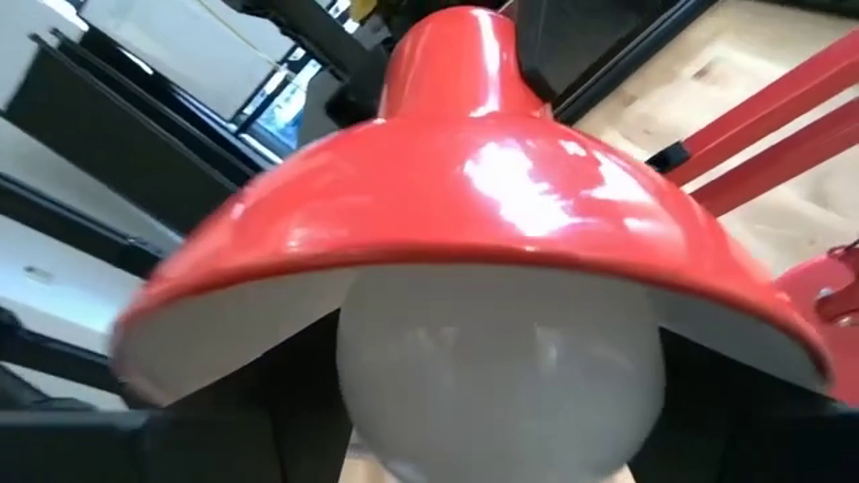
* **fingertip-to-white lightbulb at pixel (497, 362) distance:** 2 inches
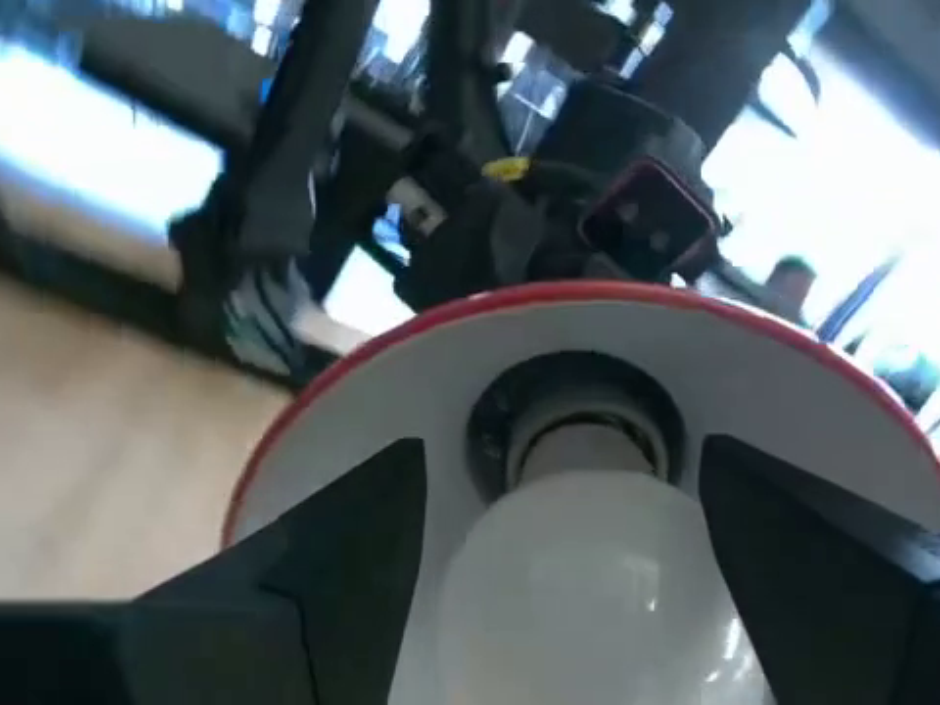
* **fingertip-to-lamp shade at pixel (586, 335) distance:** 1 inch
